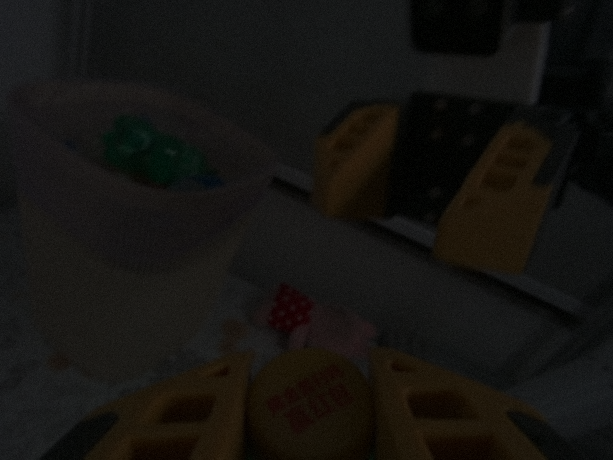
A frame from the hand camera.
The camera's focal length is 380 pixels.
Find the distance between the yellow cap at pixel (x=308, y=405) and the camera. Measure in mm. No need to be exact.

79 mm.

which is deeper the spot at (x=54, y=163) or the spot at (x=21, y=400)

The spot at (x=21, y=400).

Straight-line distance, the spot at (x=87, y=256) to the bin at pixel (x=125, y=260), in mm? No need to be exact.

37 mm.

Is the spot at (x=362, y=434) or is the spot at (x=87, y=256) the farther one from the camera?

The spot at (x=87, y=256).

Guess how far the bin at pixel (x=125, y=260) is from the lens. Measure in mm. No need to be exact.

365 mm.

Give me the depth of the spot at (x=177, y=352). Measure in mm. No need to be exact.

546 mm.

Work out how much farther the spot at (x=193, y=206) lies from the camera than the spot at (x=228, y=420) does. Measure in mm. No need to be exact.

284 mm.

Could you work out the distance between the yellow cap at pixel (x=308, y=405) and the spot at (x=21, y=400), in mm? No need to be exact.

489 mm.

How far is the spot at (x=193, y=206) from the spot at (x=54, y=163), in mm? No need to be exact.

122 mm.

